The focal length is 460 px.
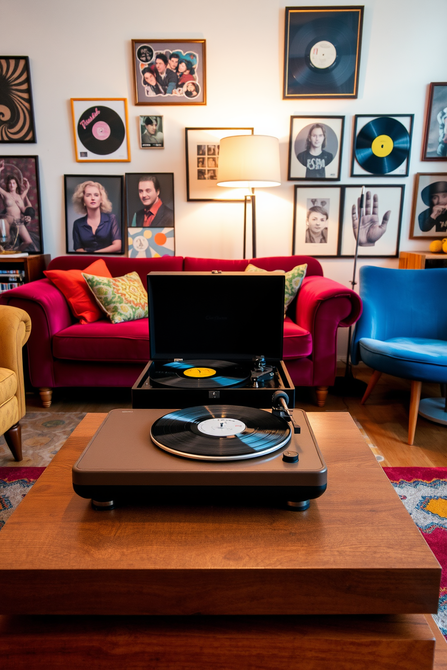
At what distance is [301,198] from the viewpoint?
131 inches

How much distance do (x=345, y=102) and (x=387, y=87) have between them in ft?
1.00

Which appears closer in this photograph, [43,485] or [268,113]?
[43,485]

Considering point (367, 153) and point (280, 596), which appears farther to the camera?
point (367, 153)

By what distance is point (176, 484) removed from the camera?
0.81 m

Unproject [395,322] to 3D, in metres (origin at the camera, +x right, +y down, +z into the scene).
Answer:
(1.01, -0.08, 2.69)

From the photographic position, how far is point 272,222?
11.0 ft

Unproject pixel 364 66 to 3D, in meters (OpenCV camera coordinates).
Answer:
(0.97, -1.84, 3.14)

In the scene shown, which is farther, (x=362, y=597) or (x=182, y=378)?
(x=182, y=378)

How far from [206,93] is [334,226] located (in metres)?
1.30

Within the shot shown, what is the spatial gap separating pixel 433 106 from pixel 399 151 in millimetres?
357

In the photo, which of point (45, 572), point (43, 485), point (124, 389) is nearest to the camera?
point (45, 572)

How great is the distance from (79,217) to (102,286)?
0.90m

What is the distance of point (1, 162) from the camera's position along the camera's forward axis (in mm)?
3307

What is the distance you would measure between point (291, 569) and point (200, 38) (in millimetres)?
3367

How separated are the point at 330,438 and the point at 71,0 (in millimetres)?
3393

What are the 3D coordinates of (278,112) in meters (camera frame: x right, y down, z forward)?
(0.38, -1.56, 3.21)

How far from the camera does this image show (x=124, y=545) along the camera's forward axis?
0.78m

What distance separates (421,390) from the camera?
3.00 meters

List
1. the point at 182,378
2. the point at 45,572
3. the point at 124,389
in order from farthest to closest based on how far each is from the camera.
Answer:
the point at 124,389 > the point at 182,378 > the point at 45,572

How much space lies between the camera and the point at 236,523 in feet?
2.77

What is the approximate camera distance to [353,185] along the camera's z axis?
3295mm

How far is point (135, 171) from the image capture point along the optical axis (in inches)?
130
